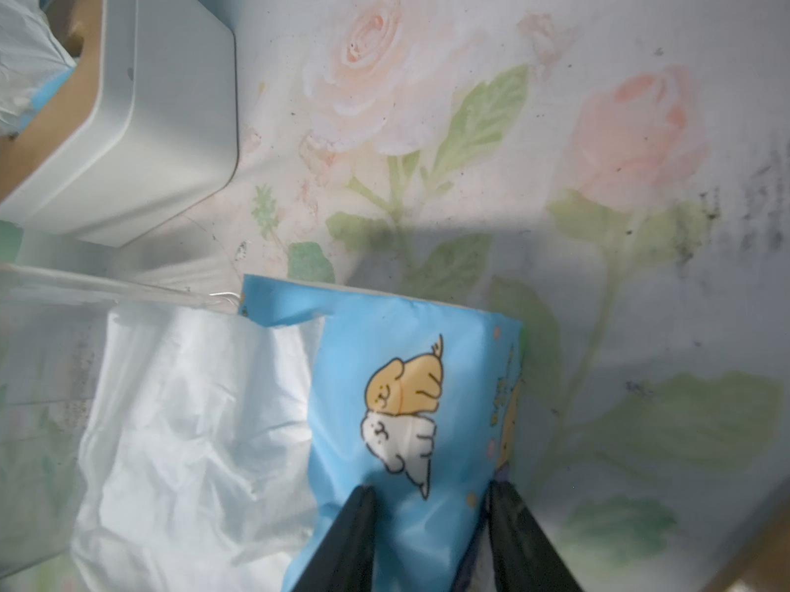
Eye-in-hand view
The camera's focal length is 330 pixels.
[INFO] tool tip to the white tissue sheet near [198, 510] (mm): 70
